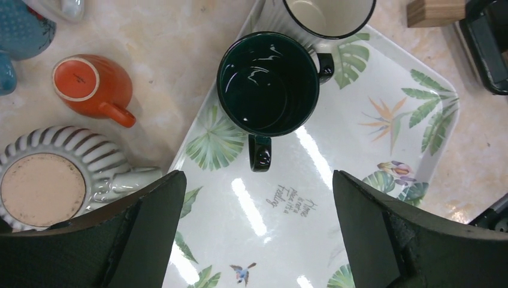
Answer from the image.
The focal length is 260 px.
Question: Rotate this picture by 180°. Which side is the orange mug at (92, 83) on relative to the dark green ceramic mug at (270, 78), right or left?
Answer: Right

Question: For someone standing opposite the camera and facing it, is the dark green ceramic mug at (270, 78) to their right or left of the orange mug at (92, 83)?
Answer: Left

